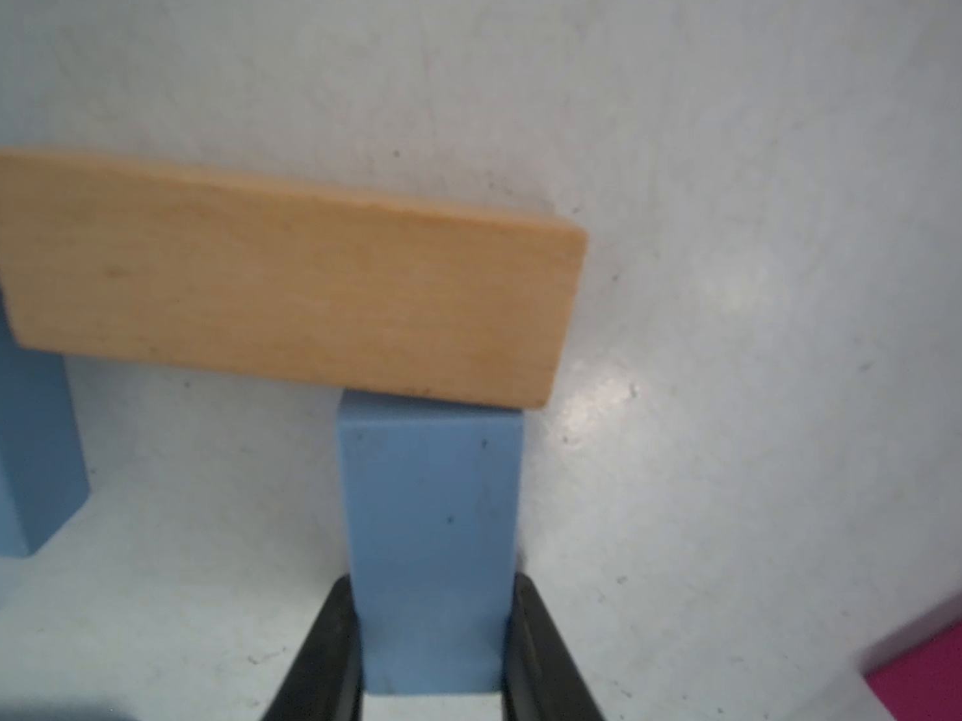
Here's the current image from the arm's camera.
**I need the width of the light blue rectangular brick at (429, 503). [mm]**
28mm

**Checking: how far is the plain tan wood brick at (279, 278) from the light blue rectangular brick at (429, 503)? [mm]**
38mm

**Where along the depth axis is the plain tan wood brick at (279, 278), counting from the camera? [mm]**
56mm

